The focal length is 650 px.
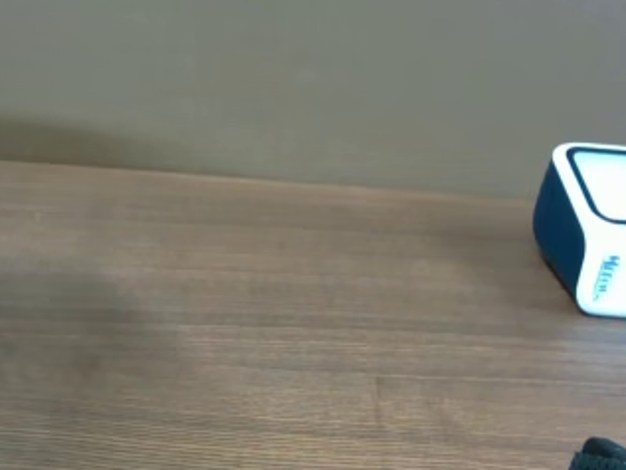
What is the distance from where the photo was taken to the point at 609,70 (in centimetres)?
60.6

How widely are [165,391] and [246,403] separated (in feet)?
0.152

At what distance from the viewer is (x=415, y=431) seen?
1.166ft

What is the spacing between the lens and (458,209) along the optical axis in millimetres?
619

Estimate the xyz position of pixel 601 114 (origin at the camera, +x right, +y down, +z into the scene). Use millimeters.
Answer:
(263, -111, 625)

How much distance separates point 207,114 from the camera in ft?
1.977

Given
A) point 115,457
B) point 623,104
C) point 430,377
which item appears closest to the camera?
point 115,457

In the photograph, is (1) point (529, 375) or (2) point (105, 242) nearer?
(1) point (529, 375)

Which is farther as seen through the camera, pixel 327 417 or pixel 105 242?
pixel 105 242

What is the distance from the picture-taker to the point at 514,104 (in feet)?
2.021

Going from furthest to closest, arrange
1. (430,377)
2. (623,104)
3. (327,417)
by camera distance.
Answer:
(623,104) → (430,377) → (327,417)

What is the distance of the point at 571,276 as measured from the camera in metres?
0.488

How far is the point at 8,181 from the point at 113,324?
24.7 cm

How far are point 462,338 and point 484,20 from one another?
29.4 cm

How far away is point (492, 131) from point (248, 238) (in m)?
0.263

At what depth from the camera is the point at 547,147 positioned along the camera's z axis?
63.8cm

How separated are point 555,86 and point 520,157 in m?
0.071

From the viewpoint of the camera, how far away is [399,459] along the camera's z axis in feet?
1.097

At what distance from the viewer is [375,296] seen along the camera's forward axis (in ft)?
1.539

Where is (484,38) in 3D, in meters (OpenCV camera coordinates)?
(0.148, -0.171, 0.586)

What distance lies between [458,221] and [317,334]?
0.230m

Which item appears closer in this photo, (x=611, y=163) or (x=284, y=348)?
(x=284, y=348)

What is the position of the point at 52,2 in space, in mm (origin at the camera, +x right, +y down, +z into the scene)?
(-229, -204, 547)
